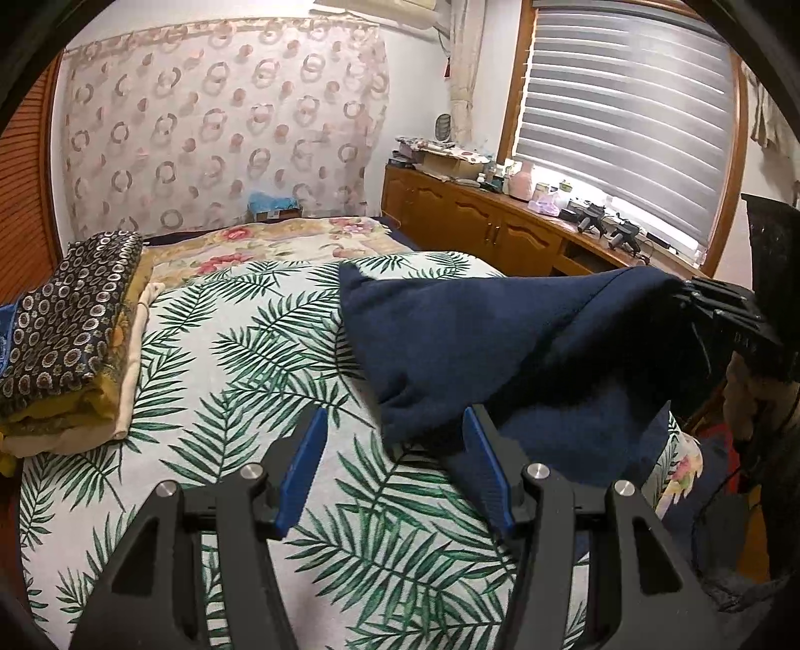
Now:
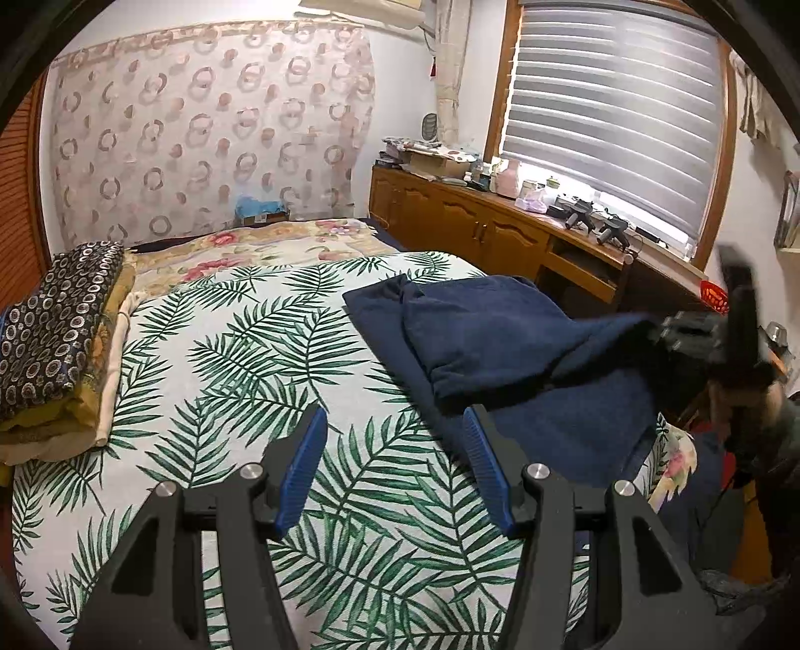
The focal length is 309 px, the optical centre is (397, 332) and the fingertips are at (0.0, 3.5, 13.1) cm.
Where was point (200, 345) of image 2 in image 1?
[225, 338]
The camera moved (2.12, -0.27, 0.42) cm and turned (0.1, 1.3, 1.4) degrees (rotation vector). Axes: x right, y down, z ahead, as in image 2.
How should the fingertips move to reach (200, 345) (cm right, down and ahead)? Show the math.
Same point in image 1: (225, 338)
Lens distortion: too large to triangulate
Estimated depth: about 27.0 cm
Right of the camera: about -20.2 cm
Down from the camera: about 1.4 cm
From the fingertips = (right, down, depth) - fingertips = (-20.2, 1.4, 27.0) - (0.0, 3.5, 13.1) = (-20.2, -2.1, 13.9) cm
Between the fingers? no
